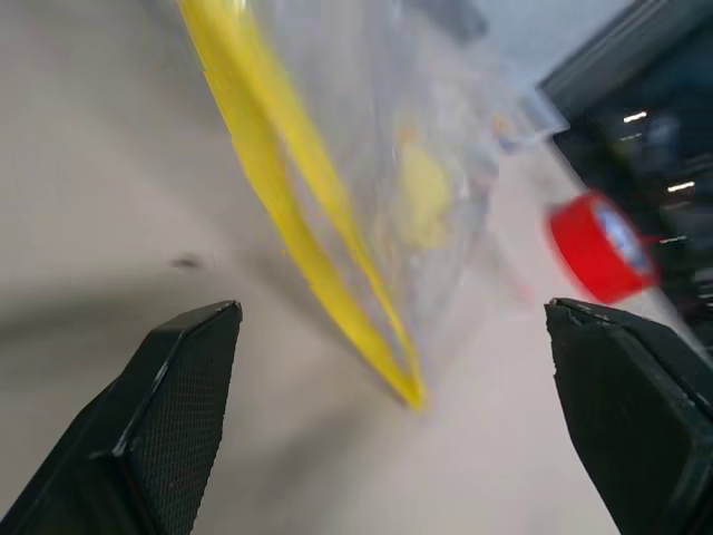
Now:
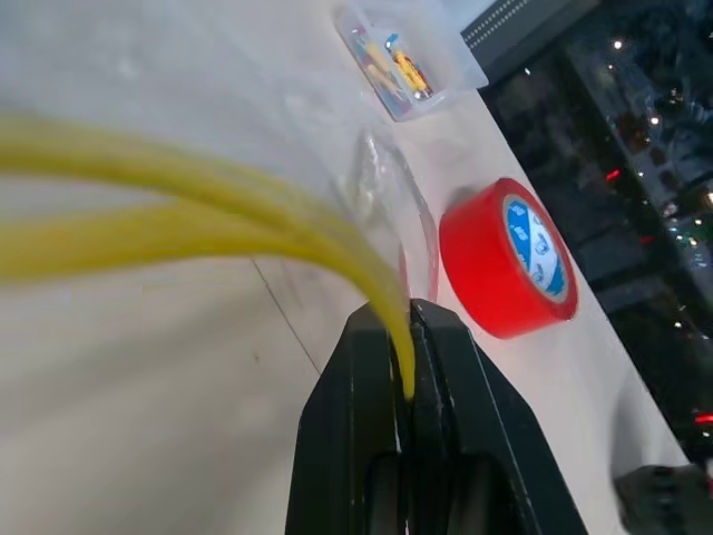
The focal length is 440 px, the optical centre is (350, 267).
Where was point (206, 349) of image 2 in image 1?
[455, 247]
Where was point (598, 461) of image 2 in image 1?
hidden
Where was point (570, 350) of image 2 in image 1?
hidden
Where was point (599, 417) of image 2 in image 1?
hidden
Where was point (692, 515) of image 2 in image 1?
out of view
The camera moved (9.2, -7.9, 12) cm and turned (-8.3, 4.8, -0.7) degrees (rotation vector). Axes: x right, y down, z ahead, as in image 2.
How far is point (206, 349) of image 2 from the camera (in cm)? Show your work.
Same point in image 1: (455, 247)
Lens distortion: small
Without the rotation = (455, 247) rotated by (8.3, -4.8, 0.7) degrees = (419, 184)
Parallax in x = 419 - 206 = 213 px
Pixels from centre = 419 - 350 = 69 px
Depth = (focal length * move right - pixels from centre * move ahead) / parallax = (440 * 9.2 - 69 * 12) / 213 = (4048 - 828) / 213 = 3220 / 213 = 15.1 cm
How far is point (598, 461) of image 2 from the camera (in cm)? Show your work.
Same point in image 1: hidden, so can't triangulate
Depth: about 33.3 cm
